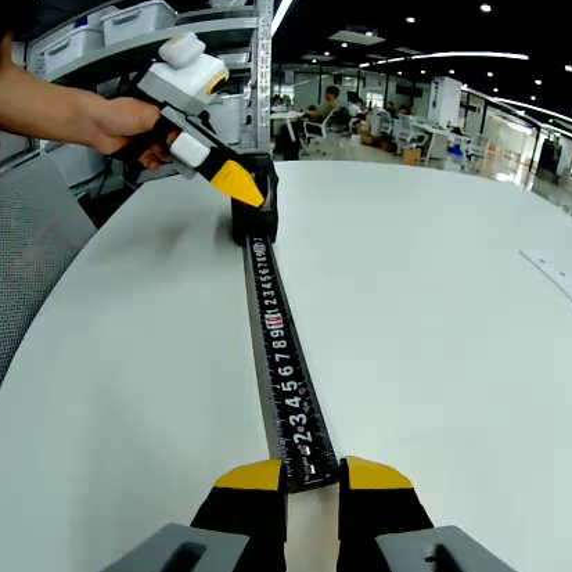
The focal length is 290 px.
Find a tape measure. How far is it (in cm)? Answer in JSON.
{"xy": [284, 377], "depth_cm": 15.0}
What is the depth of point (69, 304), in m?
0.207
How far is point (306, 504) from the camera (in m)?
0.112
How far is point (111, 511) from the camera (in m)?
0.094
